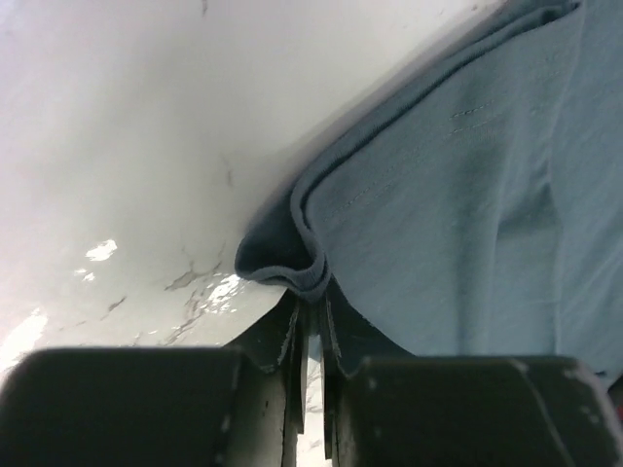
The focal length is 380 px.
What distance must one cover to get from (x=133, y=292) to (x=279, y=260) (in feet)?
0.161

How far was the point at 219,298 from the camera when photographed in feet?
0.454

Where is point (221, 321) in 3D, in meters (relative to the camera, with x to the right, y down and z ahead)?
(-0.036, 0.033, 0.145)

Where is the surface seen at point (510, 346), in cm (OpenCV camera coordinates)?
(13.9, 8.0, 27.1)

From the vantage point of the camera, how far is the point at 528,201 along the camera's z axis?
190mm

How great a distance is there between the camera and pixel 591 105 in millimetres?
170

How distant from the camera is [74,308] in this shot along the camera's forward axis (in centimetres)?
11.5

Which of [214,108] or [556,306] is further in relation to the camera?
[556,306]

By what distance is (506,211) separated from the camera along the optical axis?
185 millimetres

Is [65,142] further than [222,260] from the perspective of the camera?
No

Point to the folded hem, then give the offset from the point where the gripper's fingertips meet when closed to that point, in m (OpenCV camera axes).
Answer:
(297, 273), offset (-0.005, -0.005, -0.017)

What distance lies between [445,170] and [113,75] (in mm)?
118

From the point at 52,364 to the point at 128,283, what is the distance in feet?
0.300

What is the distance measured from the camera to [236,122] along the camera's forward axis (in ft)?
0.344

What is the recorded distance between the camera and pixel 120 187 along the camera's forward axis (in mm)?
101

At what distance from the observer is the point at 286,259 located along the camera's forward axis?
0.139 meters

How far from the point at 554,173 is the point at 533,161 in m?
0.022

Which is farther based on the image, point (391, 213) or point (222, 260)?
point (391, 213)
